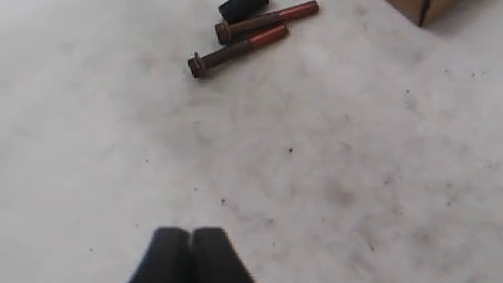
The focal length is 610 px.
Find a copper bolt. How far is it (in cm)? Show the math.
Pixel: (229, 33)
Endpoints: (216, 35), (318, 11)
Size in the image = √((318 − 216)² + (35 − 11)²) = 105 px
Physical size ≈ 7.3 cm
Distance = focal length × physical size ÷ size in the image = 610 × 7.3 ÷ 105 = 42.4 cm
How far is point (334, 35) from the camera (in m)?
0.421
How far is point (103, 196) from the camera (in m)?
0.419
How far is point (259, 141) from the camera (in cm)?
40.4
